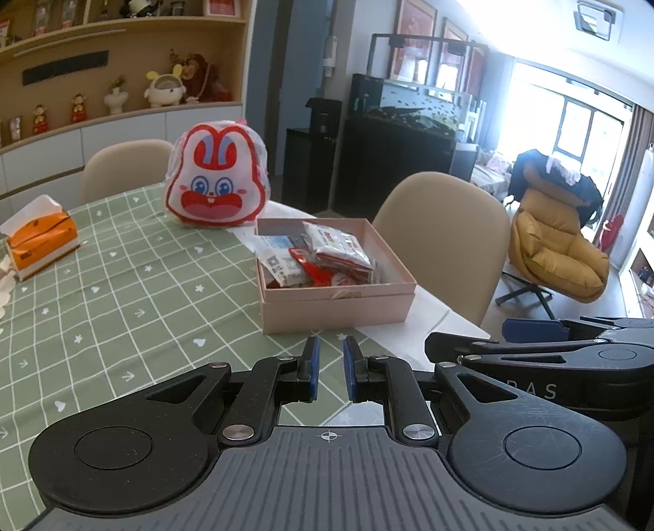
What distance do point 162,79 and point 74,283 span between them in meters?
1.310

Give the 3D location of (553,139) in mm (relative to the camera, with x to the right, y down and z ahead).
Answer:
(3434, -2005, 3388)

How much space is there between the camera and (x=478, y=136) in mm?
2105

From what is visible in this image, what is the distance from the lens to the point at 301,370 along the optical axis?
10.2 cm

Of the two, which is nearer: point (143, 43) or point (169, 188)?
point (169, 188)

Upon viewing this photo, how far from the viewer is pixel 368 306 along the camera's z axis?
0.385 m

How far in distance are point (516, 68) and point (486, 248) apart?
4.794m

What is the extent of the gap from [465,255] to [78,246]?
888mm

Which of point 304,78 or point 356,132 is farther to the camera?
point 304,78

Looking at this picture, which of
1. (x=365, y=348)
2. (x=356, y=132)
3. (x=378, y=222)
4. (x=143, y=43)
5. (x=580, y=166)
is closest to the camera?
(x=365, y=348)

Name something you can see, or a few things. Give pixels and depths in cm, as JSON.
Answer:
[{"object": "top white packet", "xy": [337, 245], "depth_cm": 41.2}]

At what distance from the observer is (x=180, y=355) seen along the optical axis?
31.9 centimetres

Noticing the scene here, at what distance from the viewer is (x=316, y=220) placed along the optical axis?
518 millimetres

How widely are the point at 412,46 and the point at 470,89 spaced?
182.1 centimetres

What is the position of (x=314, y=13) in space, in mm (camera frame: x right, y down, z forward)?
(-134, -2553, 2235)

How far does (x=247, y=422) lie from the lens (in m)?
0.064

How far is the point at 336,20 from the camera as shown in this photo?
1.946 meters

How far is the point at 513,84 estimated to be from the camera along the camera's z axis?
346.7 centimetres
